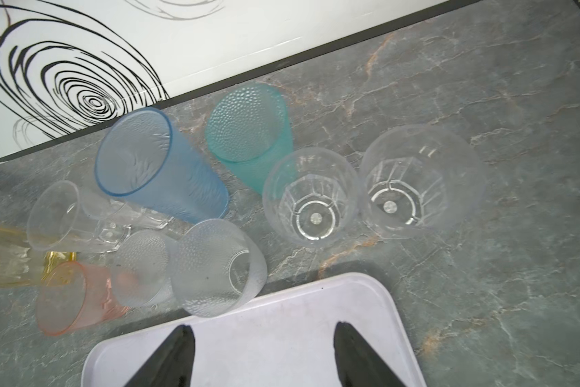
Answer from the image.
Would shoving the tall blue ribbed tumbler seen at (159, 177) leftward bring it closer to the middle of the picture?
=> No.
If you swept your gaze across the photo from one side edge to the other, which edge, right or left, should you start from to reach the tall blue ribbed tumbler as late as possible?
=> Right.
